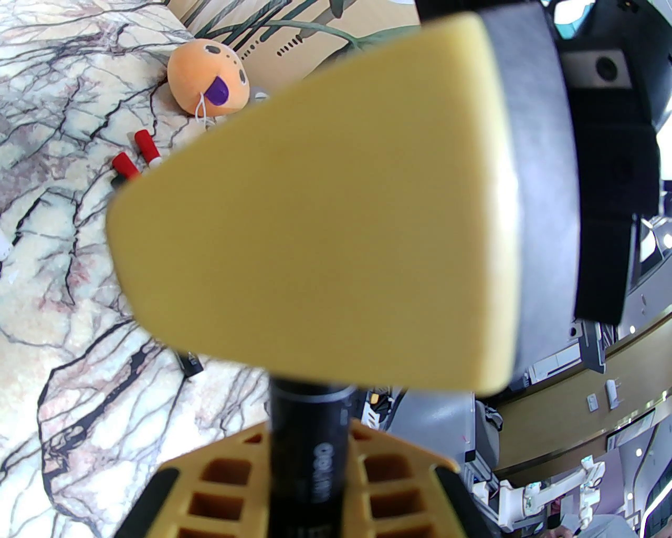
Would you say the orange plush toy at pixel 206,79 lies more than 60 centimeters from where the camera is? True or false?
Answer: False.
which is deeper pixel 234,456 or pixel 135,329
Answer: Pixel 135,329.
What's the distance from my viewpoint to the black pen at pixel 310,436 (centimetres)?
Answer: 5.0 centimeters.
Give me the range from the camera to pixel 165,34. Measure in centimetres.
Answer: 44.7 centimeters.
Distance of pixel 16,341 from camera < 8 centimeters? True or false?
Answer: False.
